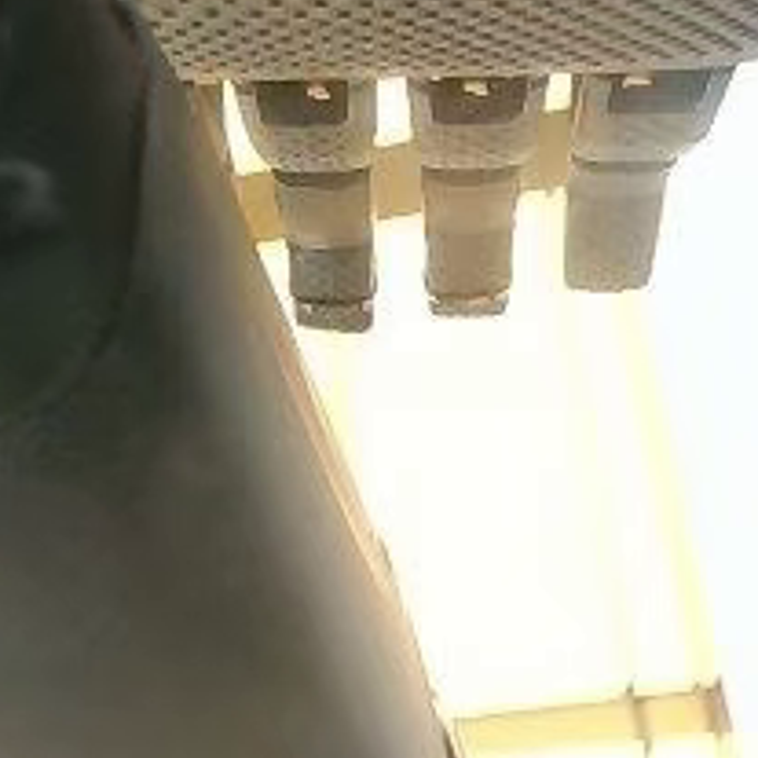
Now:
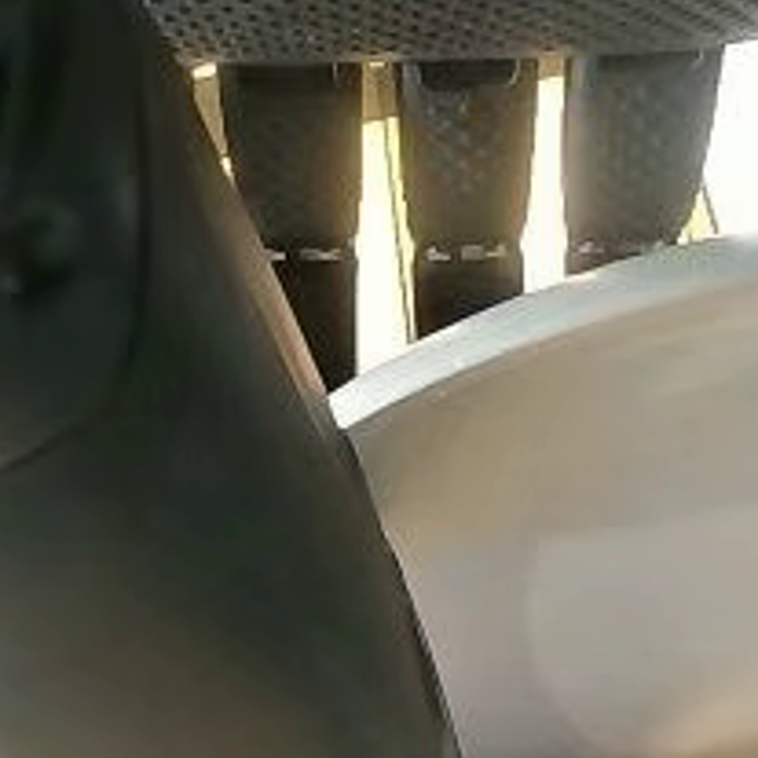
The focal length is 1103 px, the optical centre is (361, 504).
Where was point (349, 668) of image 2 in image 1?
on the gripper
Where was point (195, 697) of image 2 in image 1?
on the gripper
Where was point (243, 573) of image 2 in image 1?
on the gripper
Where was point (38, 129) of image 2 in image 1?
on the gripper
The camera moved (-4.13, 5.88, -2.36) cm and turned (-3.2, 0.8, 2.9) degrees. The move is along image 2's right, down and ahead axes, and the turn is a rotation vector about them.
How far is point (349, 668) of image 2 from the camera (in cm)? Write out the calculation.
Match in image 1: it moves with the camera, so can't triangulate
Estimated depth: about 7.5 cm
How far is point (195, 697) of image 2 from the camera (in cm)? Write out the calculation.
Match in image 1: it moves with the camera, so can't triangulate
Estimated depth: about 7.0 cm
